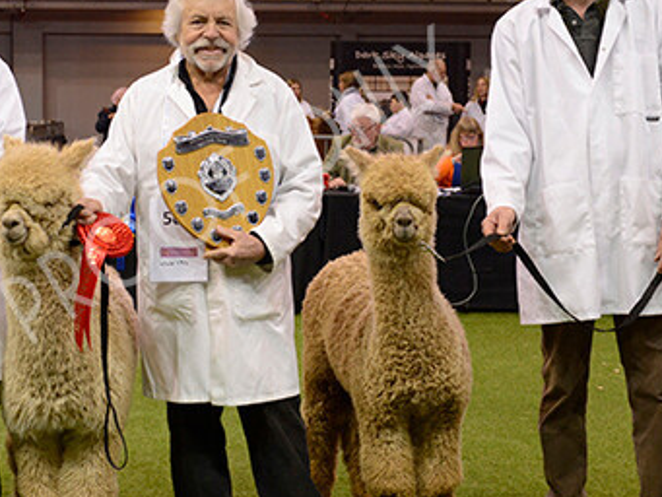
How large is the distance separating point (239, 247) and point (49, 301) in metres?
0.53

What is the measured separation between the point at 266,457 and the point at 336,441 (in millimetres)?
660

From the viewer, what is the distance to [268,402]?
297 centimetres

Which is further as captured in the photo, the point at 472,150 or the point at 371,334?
the point at 472,150

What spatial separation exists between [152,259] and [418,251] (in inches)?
30.2

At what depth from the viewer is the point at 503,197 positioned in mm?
3040

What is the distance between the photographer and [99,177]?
114 inches

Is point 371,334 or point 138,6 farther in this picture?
point 138,6

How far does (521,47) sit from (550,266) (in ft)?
2.17

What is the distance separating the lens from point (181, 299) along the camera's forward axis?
2.88 metres

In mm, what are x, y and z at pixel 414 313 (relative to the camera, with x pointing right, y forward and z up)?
(238, 3064, -186)

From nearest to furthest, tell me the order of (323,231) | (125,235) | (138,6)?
(125,235) → (323,231) → (138,6)

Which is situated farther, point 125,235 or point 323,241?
point 323,241

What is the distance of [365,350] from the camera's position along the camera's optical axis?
319 cm

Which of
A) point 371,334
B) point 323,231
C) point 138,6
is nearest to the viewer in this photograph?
point 371,334

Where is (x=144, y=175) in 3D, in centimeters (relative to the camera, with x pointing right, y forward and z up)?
(-54, 293, 21)

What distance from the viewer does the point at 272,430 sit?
299 cm

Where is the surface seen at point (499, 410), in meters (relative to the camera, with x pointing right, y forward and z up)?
(0.80, 5.11, -0.77)

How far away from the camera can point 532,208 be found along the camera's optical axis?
3150 millimetres

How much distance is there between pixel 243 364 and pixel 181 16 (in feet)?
3.27

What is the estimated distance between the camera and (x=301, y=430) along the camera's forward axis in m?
3.05

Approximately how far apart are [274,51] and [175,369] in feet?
48.6

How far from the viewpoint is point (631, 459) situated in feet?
14.3
